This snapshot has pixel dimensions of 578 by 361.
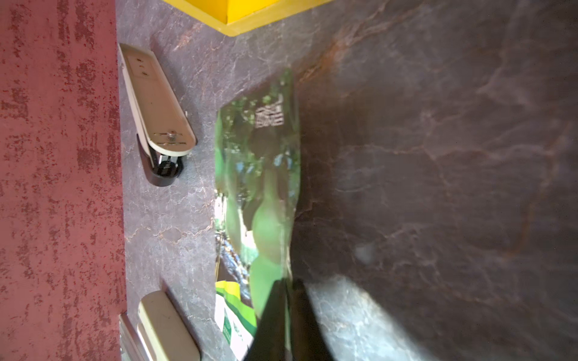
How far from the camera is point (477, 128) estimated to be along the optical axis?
70mm

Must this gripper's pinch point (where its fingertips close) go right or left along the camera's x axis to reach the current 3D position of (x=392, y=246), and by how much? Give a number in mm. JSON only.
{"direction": "right", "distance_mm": 46}

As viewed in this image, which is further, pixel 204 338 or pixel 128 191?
pixel 128 191

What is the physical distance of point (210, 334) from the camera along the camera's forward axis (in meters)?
0.194

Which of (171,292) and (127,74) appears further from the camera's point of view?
(171,292)

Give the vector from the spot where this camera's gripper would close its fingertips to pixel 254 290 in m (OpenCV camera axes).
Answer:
(-0.017, 0.006, 0.013)

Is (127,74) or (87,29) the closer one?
(127,74)

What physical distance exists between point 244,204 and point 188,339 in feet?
0.635

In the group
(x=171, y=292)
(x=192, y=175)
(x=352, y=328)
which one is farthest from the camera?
(x=171, y=292)

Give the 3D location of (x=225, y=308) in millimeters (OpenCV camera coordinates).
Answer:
(-42, 87, 143)

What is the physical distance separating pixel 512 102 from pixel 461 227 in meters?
0.041

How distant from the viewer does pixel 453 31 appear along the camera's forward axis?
0.072 m

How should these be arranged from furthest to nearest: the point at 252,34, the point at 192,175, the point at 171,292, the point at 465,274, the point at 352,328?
1. the point at 171,292
2. the point at 192,175
3. the point at 252,34
4. the point at 352,328
5. the point at 465,274

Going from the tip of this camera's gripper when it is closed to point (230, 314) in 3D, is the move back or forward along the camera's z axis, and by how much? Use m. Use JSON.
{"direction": "forward", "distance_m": 0.042}

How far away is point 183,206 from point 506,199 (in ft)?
0.765

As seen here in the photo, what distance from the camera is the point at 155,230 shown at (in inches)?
10.57

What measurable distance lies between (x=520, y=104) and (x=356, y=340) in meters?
0.112

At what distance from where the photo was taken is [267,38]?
0.419 ft

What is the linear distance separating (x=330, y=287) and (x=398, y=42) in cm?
11.2

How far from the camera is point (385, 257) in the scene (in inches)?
3.58

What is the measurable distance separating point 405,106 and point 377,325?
0.306ft

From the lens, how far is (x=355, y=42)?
9.4 cm

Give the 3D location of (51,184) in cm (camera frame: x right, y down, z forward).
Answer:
(-38.8, 1.3, 33.6)

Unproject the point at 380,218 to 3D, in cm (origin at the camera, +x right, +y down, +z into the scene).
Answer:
(4.3, 1.8, 9.1)

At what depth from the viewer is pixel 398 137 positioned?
0.085m

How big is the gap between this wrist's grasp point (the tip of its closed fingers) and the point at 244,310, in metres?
0.042

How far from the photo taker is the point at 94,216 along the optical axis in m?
0.382
